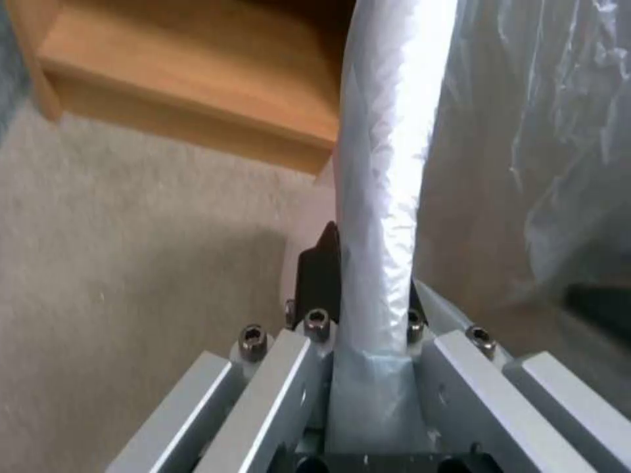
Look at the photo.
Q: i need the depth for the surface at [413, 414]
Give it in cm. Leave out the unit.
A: 9.5
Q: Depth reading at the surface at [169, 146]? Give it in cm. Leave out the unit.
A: 42.2
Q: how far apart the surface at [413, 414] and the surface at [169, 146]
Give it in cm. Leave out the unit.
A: 41.5
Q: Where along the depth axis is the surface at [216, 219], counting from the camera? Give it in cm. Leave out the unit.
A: 40.1
